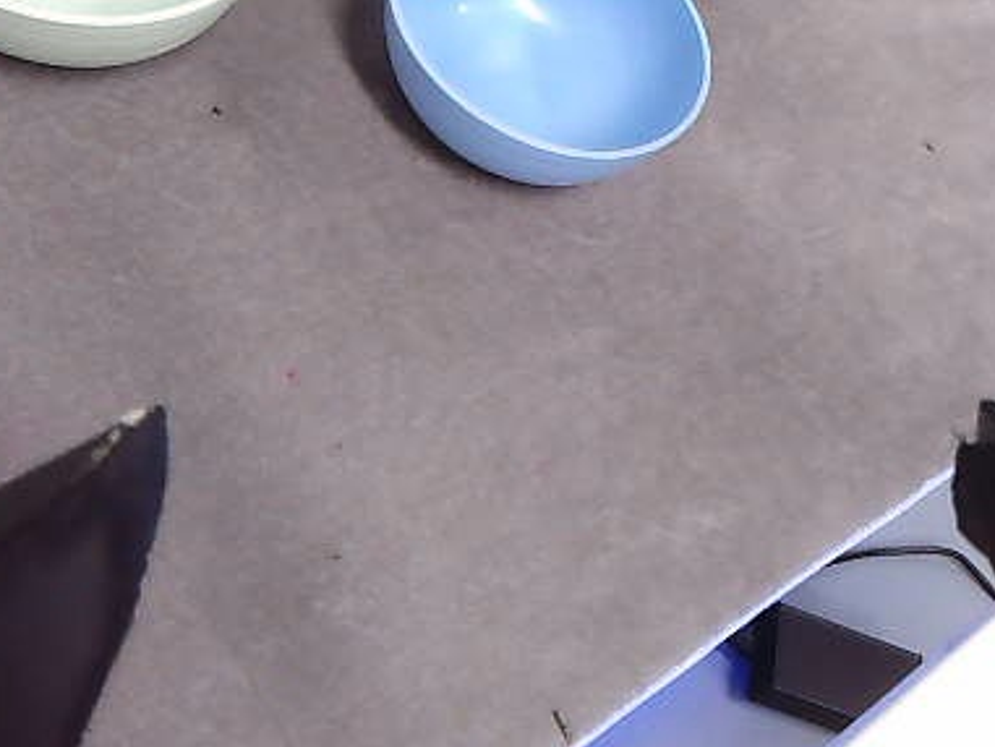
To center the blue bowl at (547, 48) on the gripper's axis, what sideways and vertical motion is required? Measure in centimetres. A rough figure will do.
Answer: 1 centimetre to the left and 5 centimetres down
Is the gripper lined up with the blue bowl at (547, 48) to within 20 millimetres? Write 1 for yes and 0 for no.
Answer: 0
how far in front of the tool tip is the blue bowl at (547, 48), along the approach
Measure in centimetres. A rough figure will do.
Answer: roughly 41 centimetres
